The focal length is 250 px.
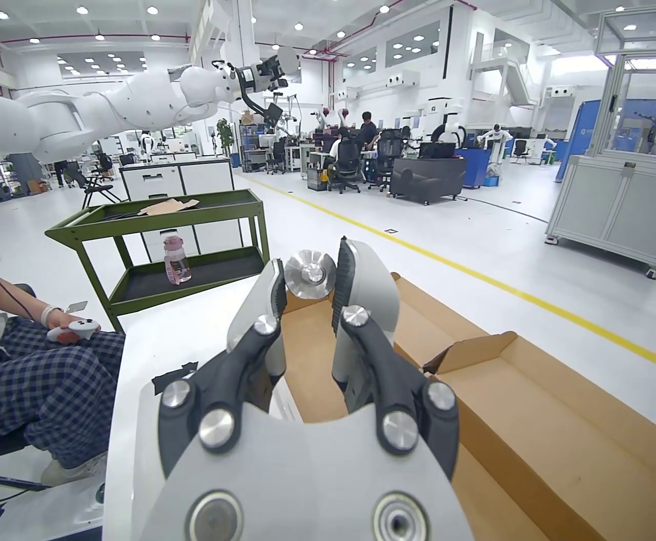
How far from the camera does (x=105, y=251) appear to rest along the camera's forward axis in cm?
254.7

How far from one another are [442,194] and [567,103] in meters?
3.489

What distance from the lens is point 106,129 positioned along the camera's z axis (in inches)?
18.73

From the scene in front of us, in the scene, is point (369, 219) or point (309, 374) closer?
point (309, 374)

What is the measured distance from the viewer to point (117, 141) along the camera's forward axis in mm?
5246

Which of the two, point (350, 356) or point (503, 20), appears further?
point (503, 20)

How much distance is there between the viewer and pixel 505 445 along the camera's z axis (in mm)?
276

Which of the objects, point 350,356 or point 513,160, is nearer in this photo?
point 350,356

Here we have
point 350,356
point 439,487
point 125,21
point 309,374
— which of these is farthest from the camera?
point 125,21

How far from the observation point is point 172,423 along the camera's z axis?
0.206 feet

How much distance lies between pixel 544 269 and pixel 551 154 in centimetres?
484.0

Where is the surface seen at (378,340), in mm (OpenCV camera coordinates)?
(20, 27, 81)

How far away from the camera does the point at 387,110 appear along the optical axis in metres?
5.470

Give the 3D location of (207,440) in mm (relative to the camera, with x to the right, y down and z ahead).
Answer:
(-25, 40, 53)

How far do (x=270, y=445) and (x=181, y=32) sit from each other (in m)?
8.151

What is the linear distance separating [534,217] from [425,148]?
1.656m

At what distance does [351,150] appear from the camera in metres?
4.253

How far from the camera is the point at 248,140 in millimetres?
6066

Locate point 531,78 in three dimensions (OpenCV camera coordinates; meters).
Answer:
(3.733, -3.192, 3.869)

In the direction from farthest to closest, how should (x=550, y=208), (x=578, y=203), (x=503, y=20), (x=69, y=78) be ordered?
(x=69, y=78)
(x=503, y=20)
(x=550, y=208)
(x=578, y=203)

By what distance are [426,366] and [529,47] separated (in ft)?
20.061

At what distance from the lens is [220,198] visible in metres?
1.180

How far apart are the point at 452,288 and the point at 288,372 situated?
1.579 metres
